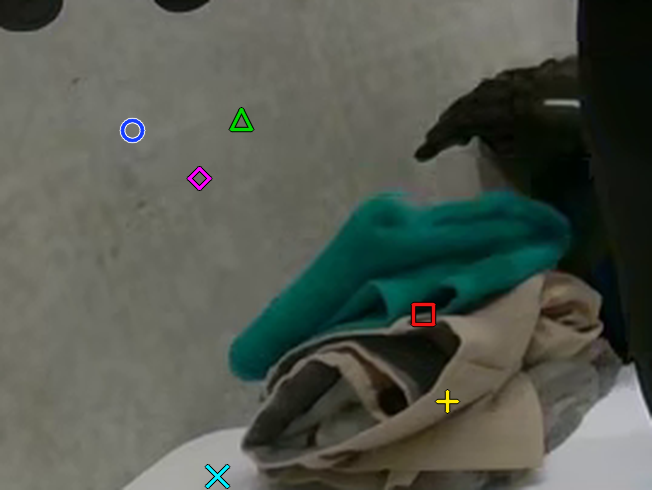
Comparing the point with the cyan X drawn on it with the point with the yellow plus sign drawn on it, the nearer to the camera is the point with the yellow plus sign drawn on it.
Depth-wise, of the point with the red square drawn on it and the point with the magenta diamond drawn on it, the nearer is the point with the red square drawn on it.
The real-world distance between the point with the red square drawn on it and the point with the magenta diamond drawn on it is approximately 543 millimeters.
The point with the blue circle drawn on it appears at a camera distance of 1027 millimeters.
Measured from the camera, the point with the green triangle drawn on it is 1198 millimeters away.
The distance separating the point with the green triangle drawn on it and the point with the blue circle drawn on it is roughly 201 millimeters.
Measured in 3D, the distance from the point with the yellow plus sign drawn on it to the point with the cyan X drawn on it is 308 millimeters.
